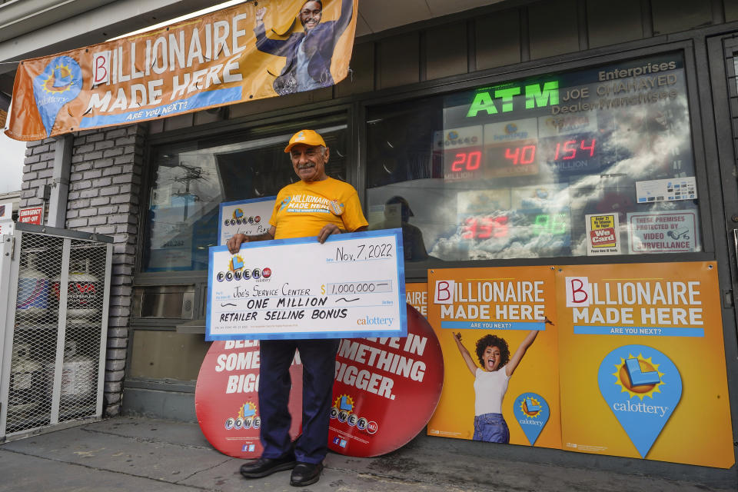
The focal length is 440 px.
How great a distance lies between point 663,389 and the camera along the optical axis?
97.4 inches

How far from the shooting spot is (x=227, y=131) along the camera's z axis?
159 inches

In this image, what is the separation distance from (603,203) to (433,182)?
114 cm

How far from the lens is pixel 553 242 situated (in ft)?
9.54

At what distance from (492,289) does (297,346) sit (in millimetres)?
1330

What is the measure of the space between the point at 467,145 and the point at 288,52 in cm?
141

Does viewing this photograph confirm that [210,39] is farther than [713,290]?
Yes

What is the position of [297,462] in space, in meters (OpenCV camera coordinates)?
(-0.40, 1.21, 2.45)

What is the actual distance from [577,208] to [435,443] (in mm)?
1819

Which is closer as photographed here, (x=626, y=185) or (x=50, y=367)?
(x=626, y=185)

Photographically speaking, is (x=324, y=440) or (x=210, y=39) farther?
(x=210, y=39)

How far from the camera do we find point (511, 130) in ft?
10.3

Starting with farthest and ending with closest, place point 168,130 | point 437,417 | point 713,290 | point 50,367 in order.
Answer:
point 168,130, point 50,367, point 437,417, point 713,290

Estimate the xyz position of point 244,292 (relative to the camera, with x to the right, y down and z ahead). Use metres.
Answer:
(-0.75, 0.28, 2.62)

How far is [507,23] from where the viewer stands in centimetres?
316

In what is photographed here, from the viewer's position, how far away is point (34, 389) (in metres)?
3.38

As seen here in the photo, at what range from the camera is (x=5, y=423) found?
10.4 feet

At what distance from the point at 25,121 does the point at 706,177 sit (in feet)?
16.5

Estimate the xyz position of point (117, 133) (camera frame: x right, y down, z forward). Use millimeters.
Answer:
(-2505, -1120, 4352)

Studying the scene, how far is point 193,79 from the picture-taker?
312 centimetres

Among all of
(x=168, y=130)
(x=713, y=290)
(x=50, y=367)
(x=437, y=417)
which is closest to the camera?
(x=713, y=290)

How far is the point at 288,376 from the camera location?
8.60 ft

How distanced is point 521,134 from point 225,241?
2.59 meters
